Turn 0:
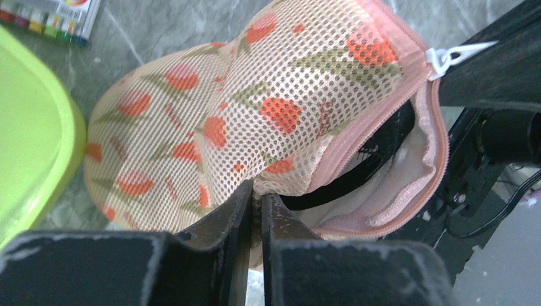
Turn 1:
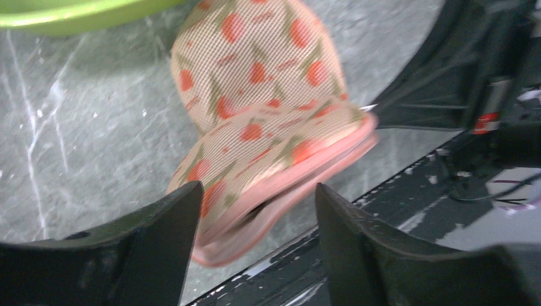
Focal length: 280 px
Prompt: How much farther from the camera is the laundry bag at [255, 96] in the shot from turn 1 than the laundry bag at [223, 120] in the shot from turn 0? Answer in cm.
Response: 12.7 cm.

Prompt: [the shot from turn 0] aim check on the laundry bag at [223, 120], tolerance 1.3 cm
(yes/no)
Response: No.

